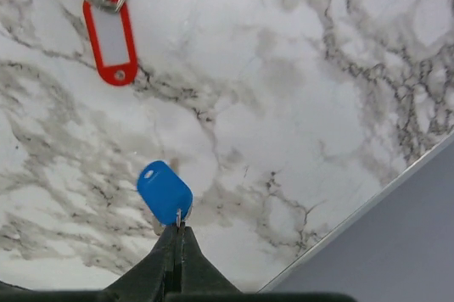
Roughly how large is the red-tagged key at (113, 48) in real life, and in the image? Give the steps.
True span: about 3.7 cm
Edge pixels: (106, 12), (120, 84)
Span in the image = sqrt((120 - 106)^2 + (84 - 12)^2) = 73 px
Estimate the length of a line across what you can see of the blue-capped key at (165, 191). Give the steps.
True span: about 2.0 cm
Edge pixels: (149, 206), (179, 179)
Span in the image = sqrt((179 - 149)^2 + (206 - 179)^2) = 40 px
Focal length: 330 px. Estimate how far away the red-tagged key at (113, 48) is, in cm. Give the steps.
Depth = focal length * true span / span in the image = 330 * 3.7 / 73 = 16.7 cm
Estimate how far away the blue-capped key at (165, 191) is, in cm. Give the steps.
Depth = focal length * true span / span in the image = 330 * 2.0 / 40 = 16.5 cm
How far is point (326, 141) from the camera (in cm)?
23.2
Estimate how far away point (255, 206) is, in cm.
25.8
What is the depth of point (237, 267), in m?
0.297
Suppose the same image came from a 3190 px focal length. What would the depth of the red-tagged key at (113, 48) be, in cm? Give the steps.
Depth = focal length * true span / span in the image = 3190 * 3.7 / 73 = 161.7 cm
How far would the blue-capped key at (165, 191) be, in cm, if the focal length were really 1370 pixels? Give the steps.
Depth = focal length * true span / span in the image = 1370 * 2.0 / 40 = 68.5 cm
